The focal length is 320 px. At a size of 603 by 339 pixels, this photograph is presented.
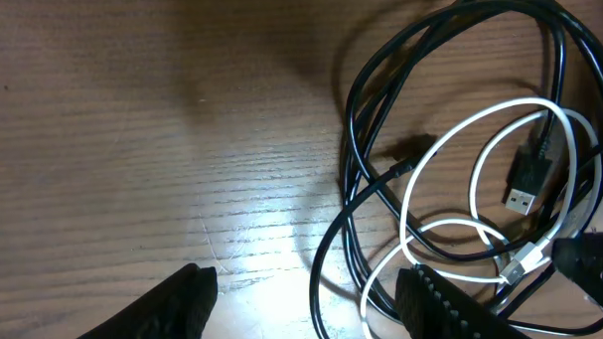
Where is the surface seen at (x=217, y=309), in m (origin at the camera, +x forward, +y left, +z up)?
(0.182, 0.047, -0.079)

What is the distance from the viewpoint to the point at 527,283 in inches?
8.17

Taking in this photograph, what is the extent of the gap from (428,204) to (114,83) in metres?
0.17

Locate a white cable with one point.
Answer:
(486, 110)

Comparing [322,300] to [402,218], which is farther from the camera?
[322,300]

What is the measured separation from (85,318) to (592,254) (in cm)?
26.6

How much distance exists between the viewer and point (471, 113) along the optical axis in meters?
0.17

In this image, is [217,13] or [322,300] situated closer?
[217,13]

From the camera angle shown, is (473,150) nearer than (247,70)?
No

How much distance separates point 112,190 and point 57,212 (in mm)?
28

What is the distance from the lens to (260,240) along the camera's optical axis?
0.569 feet

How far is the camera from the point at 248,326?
0.617 ft

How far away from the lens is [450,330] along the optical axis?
7.0 centimetres

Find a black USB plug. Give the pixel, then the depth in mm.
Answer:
[530,174], 178 mm

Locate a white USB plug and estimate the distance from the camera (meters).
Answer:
[526,260], 0.187 meters

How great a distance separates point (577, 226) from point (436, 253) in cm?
9.1

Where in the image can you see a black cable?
(351, 119)

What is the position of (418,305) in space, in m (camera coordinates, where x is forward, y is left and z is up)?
(0.087, -0.032, -0.037)

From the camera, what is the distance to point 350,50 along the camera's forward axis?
15.2 centimetres

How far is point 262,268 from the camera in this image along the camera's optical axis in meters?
0.18

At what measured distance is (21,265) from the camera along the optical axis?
0.523ft
